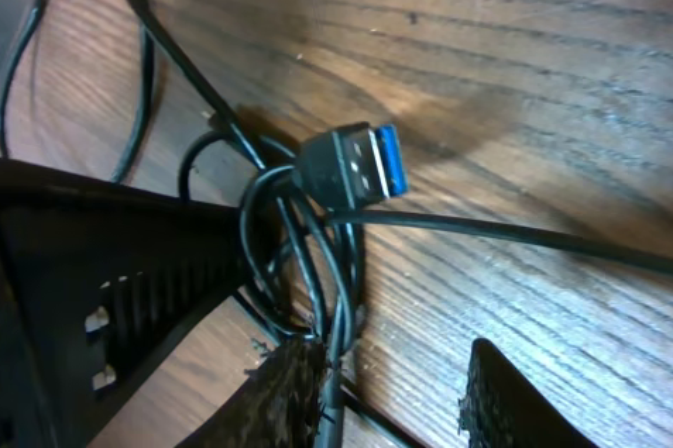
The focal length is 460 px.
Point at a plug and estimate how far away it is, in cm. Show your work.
Pixel: (350, 171)
Endpoints: (338, 127), (356, 208)
Apparent size = √((356 − 338)² + (208 − 127)²) = 83 px
Physical size ≈ 1.9 cm
Depth = focal length × physical size / apparent size = 460 × 1.9 / 83 = 10.5 cm
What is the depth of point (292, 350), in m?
0.08
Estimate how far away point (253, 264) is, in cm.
15.8
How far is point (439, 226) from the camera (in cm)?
12.7
